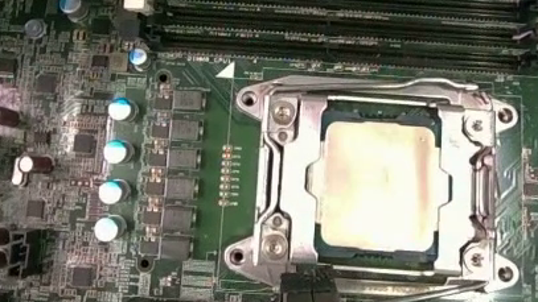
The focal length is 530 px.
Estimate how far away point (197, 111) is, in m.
0.187
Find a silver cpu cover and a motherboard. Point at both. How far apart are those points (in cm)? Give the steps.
Silver cpu cover: pixel (381, 186), depth ~ 18.0 cm
Motherboard: pixel (217, 116), depth ~ 19.1 cm
Gap in the image plane ~ 6.2 cm
Depth gap = 19.1 - 18.0 = 1.1 cm
Distance = sqrt(gap in the image plane**2 + depth gap**2) = sqrt(6.2**2 + 1.1**2) = 6.3 cm
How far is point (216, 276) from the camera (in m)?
0.181
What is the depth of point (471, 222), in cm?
18.1
